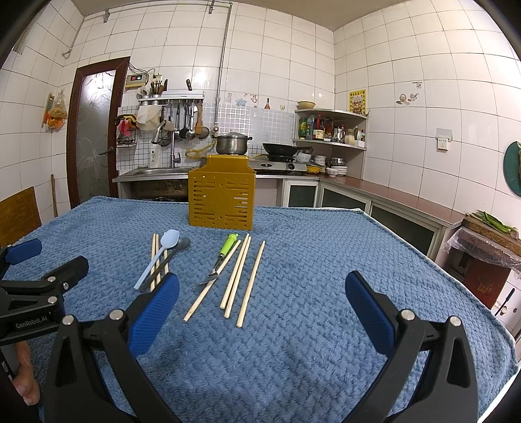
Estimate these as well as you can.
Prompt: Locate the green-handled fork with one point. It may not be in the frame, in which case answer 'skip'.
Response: (x=225, y=252)

